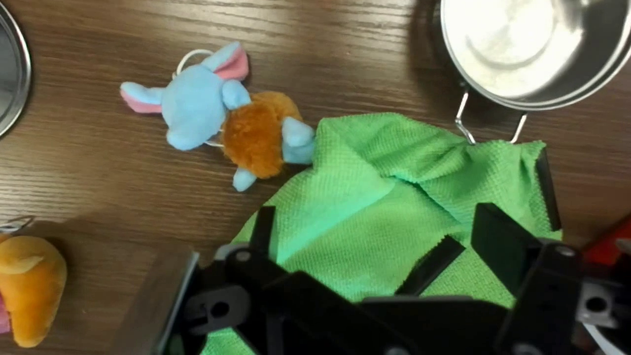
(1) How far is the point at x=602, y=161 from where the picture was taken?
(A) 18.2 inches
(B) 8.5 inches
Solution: B
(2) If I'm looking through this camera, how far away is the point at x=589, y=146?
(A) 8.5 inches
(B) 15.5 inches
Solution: A
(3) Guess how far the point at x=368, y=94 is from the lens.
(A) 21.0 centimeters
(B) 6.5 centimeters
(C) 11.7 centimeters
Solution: A
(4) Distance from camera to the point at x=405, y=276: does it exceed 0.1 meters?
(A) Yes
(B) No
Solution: A
